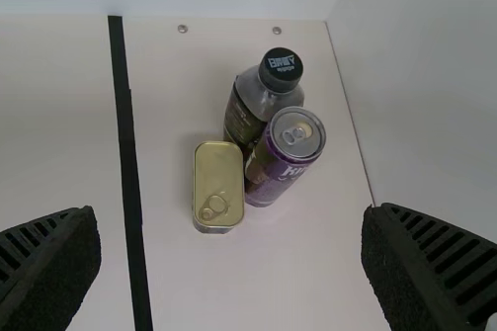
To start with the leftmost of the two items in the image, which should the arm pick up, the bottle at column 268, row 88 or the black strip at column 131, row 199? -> The black strip
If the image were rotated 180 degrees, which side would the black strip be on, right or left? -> Right
